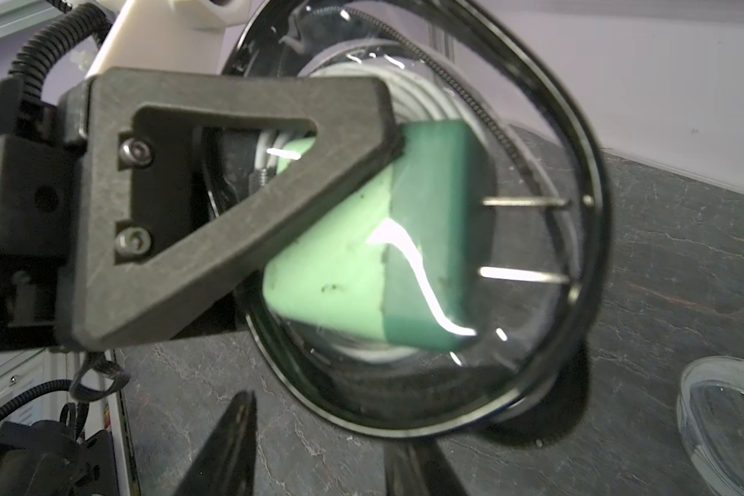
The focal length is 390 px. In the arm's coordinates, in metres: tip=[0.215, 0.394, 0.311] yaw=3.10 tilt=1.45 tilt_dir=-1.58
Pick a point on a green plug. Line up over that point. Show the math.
Green plug: pixel (379, 247)
Where the gripper would land: (318, 417)
Error right in the picture ≈ 0.024 m
Error up in the picture ≈ 0.008 m
Picture right, in the arm's axes = (cos(yaw), sin(yaw)) = (cos(3.10), sin(3.10)) = (-0.999, 0.042)
Picture up, in the arm's axes = (-sin(yaw), cos(yaw)) = (-0.042, -0.999)
Move = error right × picture right + error up × picture up = 0.024 × (-0.999, 0.042) + 0.008 × (-0.042, -0.999) = (-0.024, -0.007) m
Goal = tip + move = (0.215, 0.394) + (-0.024, -0.007) = (0.191, 0.387) m
Length of the move = √((-0.024)² + (-0.007)²) = 0.025 m
Already lined up (within 0.02 m)? 0.025 ≥ 0.02, so no
